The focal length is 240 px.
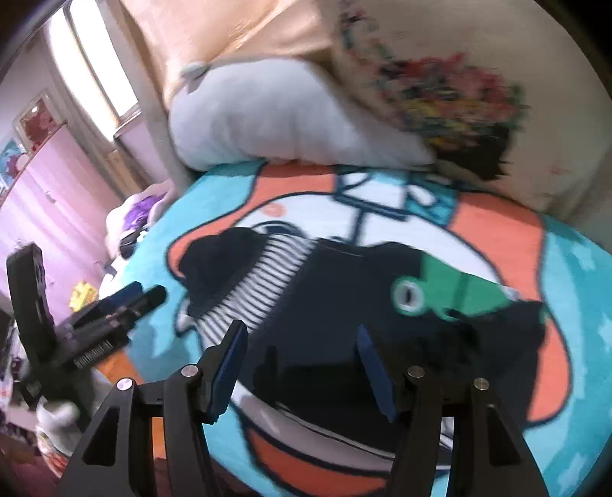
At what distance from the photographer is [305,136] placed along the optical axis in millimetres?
260

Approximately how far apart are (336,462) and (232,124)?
0.378 meters

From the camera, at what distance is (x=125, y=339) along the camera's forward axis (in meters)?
0.130

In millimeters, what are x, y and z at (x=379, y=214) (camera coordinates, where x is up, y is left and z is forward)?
(52, -86, 248)

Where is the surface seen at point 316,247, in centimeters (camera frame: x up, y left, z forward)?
(1.3, -1.3, 21.3)

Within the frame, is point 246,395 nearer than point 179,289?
Yes

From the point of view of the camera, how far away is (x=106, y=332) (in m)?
0.115

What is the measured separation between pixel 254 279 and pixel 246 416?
0.401 feet

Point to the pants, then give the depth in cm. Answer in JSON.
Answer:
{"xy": [329, 290], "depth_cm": 18.8}

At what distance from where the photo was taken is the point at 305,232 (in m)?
0.261

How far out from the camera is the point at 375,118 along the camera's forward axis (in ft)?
0.786

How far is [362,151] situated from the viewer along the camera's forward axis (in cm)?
26.6

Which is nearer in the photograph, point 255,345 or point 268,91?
point 255,345

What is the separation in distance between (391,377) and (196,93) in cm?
38.8

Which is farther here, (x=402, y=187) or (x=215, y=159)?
(x=215, y=159)

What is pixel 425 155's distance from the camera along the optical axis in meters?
0.232

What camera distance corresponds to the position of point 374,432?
4.78 inches

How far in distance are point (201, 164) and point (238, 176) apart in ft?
0.336
